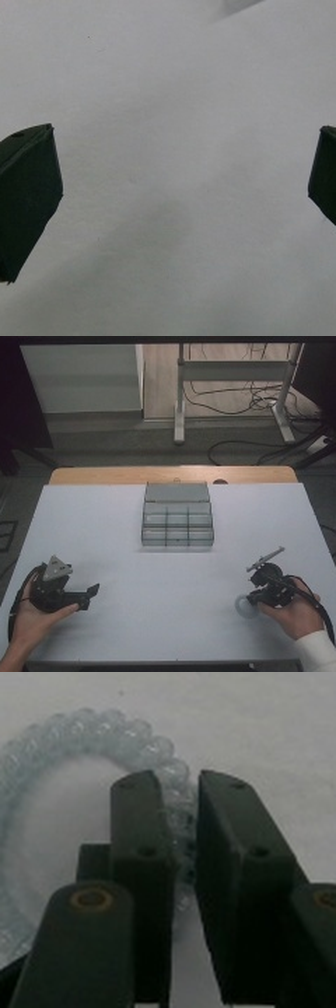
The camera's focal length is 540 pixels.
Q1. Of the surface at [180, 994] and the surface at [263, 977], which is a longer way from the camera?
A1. Farther: the surface at [180, 994]

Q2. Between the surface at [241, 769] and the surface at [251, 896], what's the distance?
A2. 1.7 in

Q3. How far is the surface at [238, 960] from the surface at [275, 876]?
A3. 0.6 in

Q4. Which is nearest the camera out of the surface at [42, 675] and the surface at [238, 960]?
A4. Should be the surface at [238, 960].

